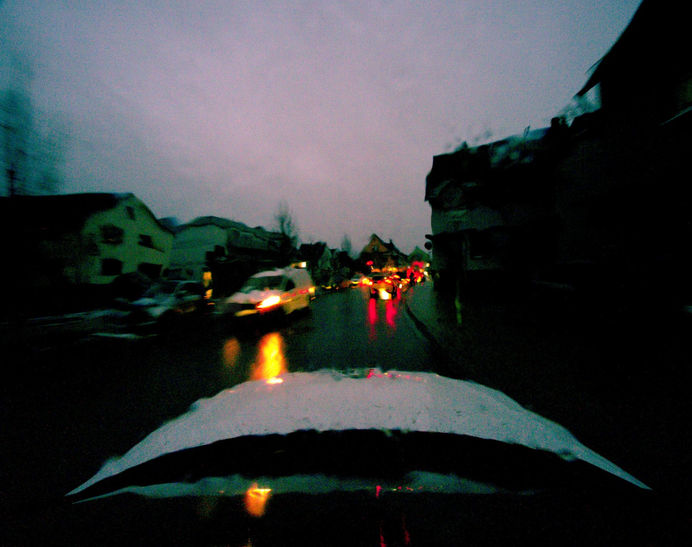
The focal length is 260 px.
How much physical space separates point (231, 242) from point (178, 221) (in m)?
8.20

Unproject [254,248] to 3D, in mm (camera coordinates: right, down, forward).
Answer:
(-15957, -3835, 43048)

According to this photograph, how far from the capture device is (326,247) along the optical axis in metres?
74.7

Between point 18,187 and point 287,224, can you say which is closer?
point 18,187

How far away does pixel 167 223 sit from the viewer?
127 feet

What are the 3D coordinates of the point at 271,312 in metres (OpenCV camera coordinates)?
(-2.54, 1.27, 8.25)

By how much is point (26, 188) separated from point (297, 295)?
7087mm

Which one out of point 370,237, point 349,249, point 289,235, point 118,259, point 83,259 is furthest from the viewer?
point 370,237

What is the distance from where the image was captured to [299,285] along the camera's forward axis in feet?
34.3

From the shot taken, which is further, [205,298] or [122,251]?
[122,251]

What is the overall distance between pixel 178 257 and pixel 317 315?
3756 centimetres

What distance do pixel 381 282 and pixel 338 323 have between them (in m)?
10.1

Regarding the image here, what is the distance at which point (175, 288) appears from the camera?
978 centimetres

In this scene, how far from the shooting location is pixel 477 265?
16.3m

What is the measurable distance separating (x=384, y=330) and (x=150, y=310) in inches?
279

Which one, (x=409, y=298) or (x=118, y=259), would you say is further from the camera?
(x=118, y=259)

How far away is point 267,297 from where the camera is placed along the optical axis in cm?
835

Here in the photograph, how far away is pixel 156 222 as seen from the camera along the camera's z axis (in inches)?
1087

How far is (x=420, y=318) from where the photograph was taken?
8447 millimetres

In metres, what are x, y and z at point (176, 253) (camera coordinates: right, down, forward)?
(-25.83, -2.66, 38.32)

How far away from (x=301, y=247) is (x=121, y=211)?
18415 mm

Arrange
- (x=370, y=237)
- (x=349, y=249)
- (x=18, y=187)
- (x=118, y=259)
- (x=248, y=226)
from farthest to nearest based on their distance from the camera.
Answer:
(x=370, y=237)
(x=248, y=226)
(x=349, y=249)
(x=118, y=259)
(x=18, y=187)

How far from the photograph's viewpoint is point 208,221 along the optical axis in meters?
36.6
